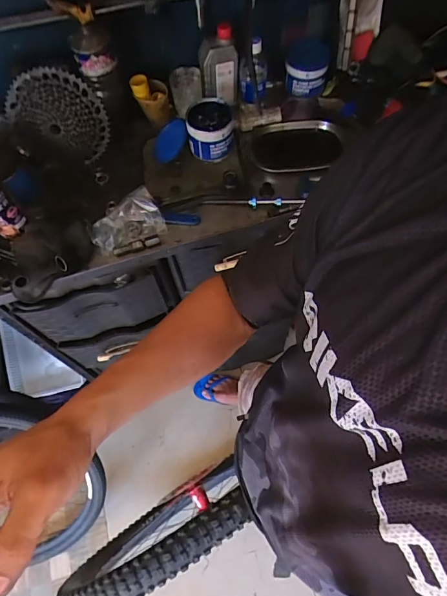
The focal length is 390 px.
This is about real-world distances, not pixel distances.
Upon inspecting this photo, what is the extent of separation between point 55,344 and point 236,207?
0.570 meters

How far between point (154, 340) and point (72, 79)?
672mm

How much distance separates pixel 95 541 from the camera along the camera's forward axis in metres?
1.309

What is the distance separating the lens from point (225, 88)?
907 mm

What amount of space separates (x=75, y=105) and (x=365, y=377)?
2.687 ft

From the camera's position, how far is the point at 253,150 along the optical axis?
3.049 ft

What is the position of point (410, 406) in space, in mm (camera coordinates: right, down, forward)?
(109, 63, 226)

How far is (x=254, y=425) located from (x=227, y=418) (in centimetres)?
92.3

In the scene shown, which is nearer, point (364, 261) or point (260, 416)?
point (364, 261)

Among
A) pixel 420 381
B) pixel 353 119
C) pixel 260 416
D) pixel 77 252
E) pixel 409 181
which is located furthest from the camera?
pixel 353 119

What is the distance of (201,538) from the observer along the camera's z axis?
0.659m

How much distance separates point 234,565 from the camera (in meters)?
1.236

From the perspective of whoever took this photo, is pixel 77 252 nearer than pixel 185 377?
No

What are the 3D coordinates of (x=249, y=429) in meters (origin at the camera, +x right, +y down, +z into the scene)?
(0.040, 0.199, 0.586)

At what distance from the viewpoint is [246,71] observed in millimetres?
861

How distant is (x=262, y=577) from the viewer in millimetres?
1218

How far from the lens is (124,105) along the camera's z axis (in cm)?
87.5

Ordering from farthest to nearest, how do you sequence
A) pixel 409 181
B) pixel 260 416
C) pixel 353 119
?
pixel 353 119 → pixel 260 416 → pixel 409 181

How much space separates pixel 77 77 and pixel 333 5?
582mm

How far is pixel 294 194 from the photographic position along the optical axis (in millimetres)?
854

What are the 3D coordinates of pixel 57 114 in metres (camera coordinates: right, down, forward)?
(-0.341, -0.377, 0.797)

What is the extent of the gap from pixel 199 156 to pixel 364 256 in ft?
2.270

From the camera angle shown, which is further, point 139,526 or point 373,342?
point 139,526
